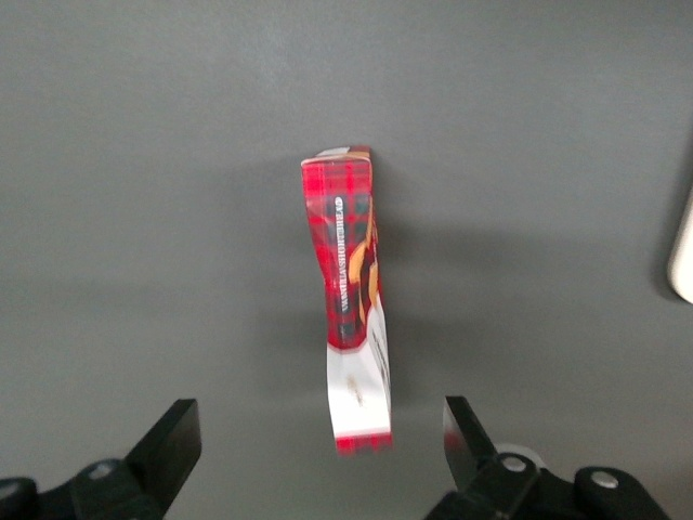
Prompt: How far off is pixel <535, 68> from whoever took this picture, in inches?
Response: 12.3

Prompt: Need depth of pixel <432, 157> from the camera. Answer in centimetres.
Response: 33.1

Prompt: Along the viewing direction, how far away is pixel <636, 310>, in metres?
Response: 0.371

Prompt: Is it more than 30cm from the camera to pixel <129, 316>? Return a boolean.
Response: true

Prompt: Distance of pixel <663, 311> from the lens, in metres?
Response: 0.371

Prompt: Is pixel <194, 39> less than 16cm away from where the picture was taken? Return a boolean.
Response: false

